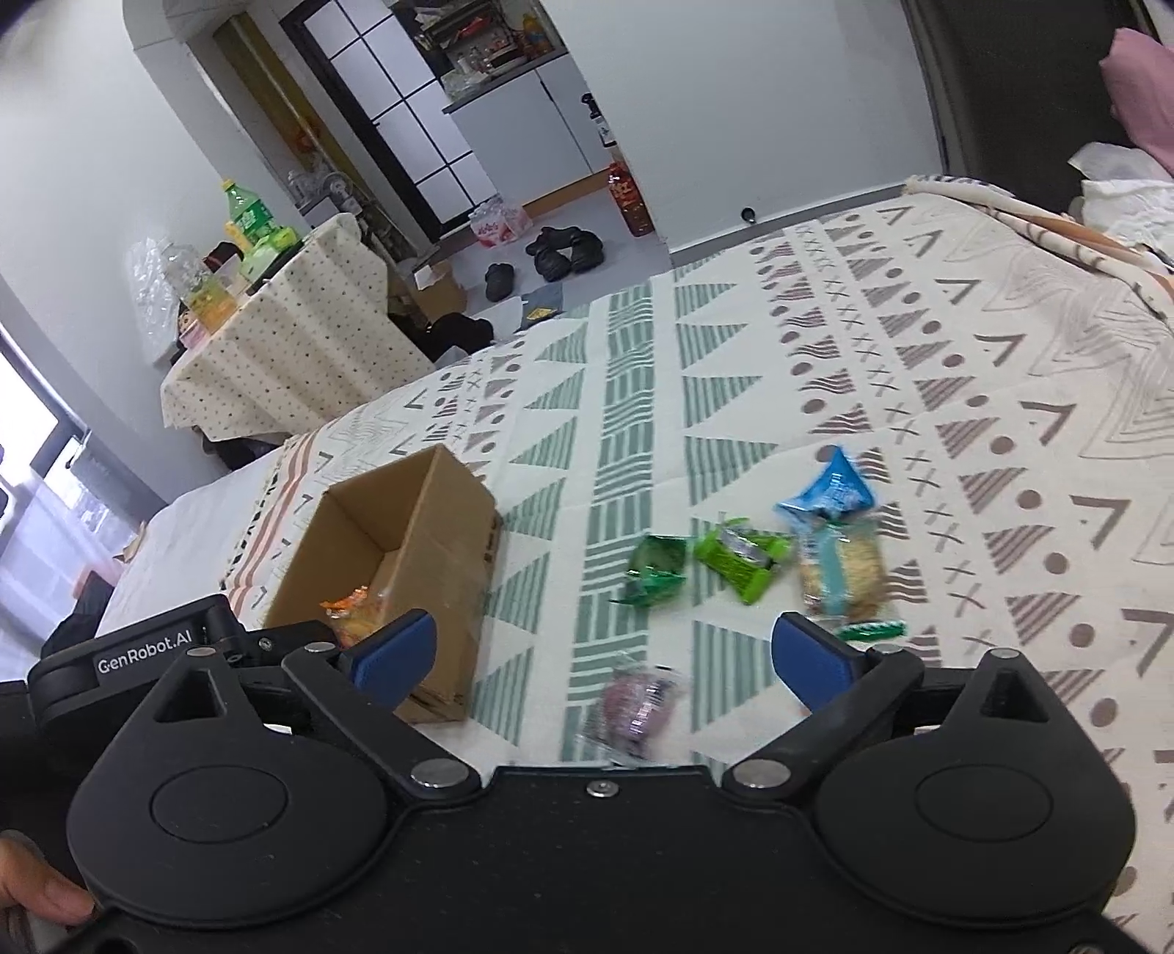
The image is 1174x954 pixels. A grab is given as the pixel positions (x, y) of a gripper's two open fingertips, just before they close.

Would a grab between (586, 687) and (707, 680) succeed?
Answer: Yes

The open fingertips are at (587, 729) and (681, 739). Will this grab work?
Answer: Yes

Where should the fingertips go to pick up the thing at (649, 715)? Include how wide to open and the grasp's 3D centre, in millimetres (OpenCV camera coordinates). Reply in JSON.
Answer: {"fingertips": [[593, 707], [692, 710]], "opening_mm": 63, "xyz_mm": [22, 132, 295]}

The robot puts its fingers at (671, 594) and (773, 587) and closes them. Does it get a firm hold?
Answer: No

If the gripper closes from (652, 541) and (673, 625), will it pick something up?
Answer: Yes

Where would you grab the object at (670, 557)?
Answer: [[660, 636], [667, 529]]

